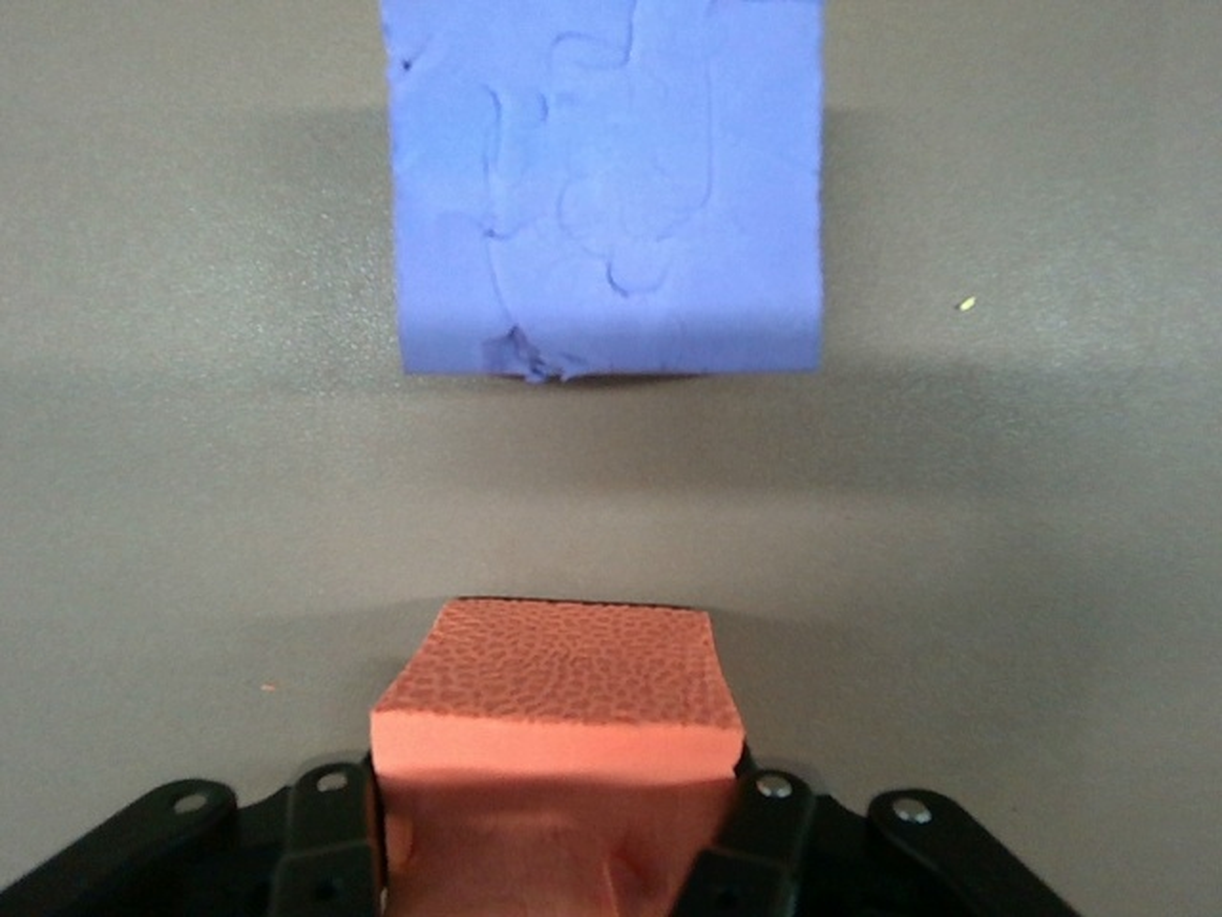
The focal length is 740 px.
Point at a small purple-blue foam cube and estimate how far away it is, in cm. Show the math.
Location: (606, 182)
Endpoints: (392, 191), (820, 191)
Span in the image = 820 - 392 = 428 px
Actual span ≈ 6.0 cm
Distance = focal length × actual span / span in the image = 740 × 6.0 / 428 = 10.4 cm
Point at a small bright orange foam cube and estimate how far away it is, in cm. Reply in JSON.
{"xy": [554, 711], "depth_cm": 12.1}
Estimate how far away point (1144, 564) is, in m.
0.17
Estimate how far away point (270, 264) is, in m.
0.16
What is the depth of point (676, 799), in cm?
11.9
